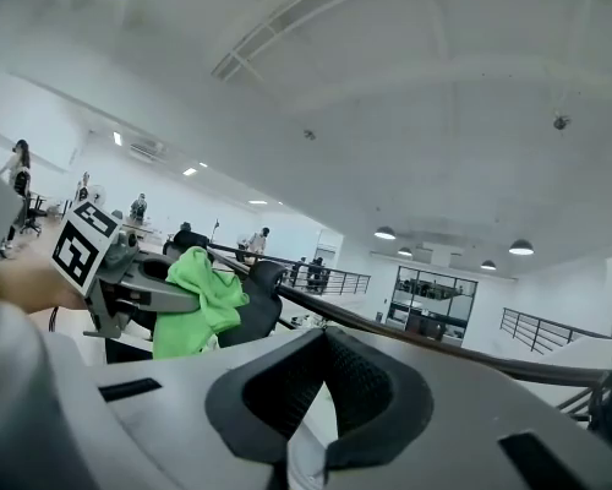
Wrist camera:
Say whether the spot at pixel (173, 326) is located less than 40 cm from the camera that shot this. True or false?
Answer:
true
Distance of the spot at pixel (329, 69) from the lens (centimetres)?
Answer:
Maybe 193.9 cm.
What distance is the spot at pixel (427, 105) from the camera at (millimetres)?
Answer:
1901 mm from the camera.
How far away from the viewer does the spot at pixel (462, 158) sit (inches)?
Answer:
Approximately 94.5 in.
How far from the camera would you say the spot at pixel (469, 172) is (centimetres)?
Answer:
About 255.9 cm.
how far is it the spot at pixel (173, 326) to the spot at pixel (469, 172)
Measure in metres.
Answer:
That's roughly 4.239 m.
